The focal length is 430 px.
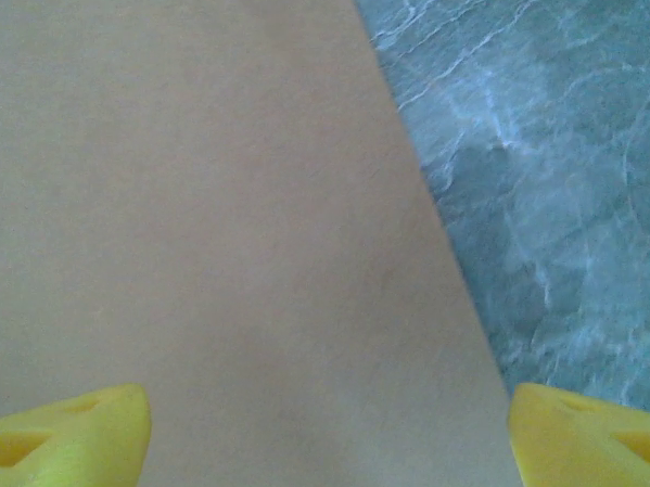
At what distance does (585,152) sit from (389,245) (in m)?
0.056

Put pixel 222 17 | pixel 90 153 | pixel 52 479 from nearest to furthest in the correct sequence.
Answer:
pixel 52 479, pixel 222 17, pixel 90 153

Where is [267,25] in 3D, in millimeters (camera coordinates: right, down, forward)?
(-17, -65, 126)

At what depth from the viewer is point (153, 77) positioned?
139mm

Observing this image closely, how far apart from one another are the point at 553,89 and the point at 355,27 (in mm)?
55

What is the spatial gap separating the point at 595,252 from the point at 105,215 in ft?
0.511

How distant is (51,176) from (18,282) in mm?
48

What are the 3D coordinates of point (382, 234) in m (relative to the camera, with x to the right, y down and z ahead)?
(0.017, -0.003, 0.124)

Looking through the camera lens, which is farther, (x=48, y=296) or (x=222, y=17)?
(x=48, y=296)

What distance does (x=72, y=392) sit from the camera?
169 mm

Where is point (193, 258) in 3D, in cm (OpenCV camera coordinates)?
(-4.4, 0.5, 14.4)

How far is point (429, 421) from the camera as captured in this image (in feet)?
0.420

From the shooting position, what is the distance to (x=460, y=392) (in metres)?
0.124

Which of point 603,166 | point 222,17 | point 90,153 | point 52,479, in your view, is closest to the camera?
point 52,479

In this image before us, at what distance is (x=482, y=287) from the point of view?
0.119 m

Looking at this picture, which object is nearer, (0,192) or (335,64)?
(335,64)

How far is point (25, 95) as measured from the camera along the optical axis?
0.511 ft

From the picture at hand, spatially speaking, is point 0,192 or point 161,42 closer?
point 161,42

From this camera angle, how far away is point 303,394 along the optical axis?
0.139m

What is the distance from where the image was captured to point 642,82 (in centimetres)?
10.1

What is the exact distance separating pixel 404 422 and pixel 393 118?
91 millimetres

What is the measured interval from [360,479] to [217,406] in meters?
0.055

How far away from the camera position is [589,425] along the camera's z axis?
7.0 cm
